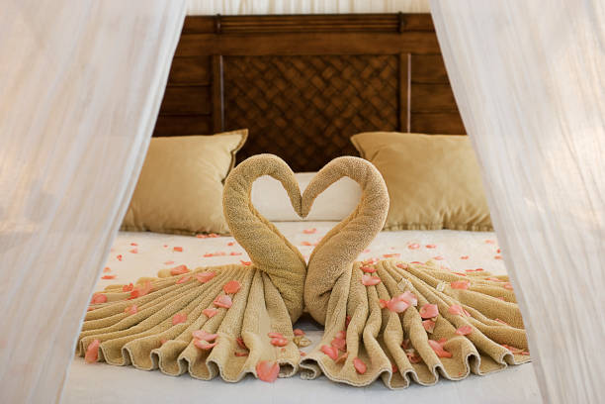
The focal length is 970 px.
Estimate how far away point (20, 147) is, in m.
1.977
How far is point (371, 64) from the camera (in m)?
4.009
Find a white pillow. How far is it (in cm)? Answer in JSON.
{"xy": [320, 208], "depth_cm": 346.6}
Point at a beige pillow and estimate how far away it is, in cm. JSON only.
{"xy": [428, 180], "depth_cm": 335.0}
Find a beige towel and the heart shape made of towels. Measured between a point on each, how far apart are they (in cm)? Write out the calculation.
Beige towel: pixel (399, 330), depth: about 220.3 cm
Heart shape made of towels: pixel (329, 246), depth: about 236.1 cm
Difference across the image: about 24.1 cm
Depth difference = 236.1 - 220.3 = 15.8 cm
Distance = sqrt(difference across the image^2 + depth difference^2) = sqrt(24.1^2 + 15.8^2) = 28.8 cm
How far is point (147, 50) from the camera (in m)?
1.997
